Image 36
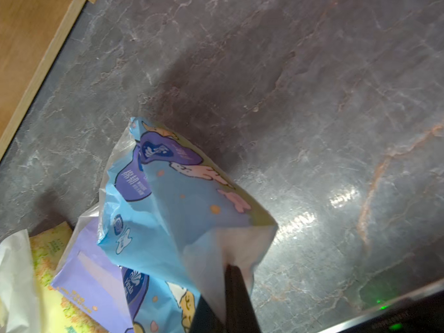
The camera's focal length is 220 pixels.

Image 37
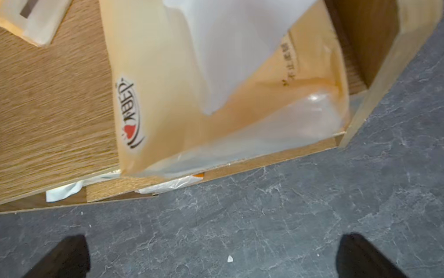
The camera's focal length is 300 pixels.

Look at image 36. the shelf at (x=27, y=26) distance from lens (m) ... 0.219
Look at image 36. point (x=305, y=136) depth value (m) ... 0.202
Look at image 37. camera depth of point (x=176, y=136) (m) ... 0.119
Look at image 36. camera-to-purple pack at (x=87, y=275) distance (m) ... 0.201
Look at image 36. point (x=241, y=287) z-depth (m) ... 0.081
